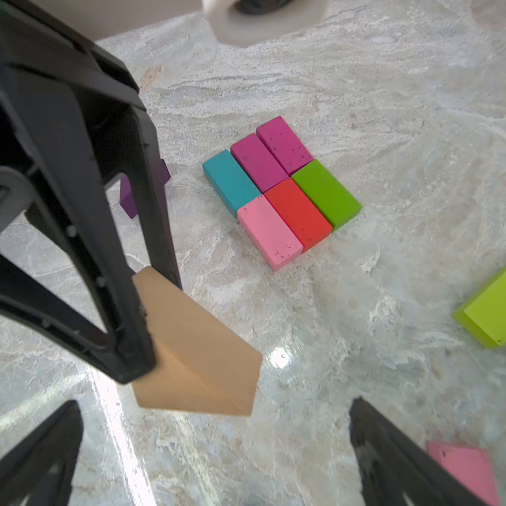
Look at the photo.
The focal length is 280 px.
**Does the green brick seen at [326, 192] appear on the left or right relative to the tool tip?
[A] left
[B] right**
B

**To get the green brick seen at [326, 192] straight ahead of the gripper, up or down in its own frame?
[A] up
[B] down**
A

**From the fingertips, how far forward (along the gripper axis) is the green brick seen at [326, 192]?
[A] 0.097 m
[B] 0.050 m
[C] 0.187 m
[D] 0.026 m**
C

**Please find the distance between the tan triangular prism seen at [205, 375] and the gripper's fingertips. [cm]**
1.7 cm

